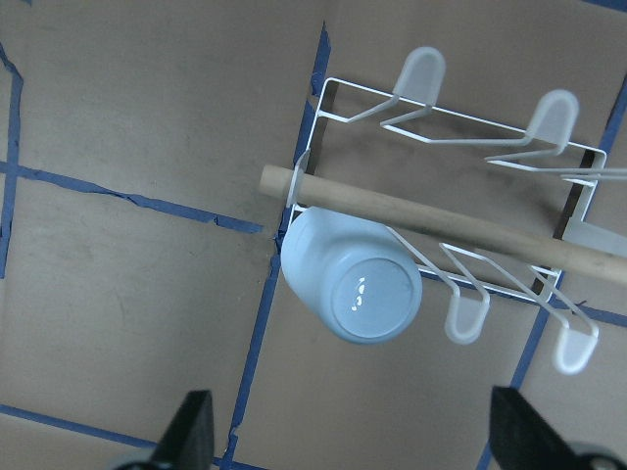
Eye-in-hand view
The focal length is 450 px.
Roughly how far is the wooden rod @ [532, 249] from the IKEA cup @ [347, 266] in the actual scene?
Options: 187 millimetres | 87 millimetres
87 millimetres
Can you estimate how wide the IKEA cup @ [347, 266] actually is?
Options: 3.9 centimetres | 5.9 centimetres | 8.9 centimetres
5.9 centimetres
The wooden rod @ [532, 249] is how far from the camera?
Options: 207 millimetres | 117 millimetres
207 millimetres
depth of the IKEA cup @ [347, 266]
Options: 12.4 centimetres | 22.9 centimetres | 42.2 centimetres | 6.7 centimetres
22.9 centimetres
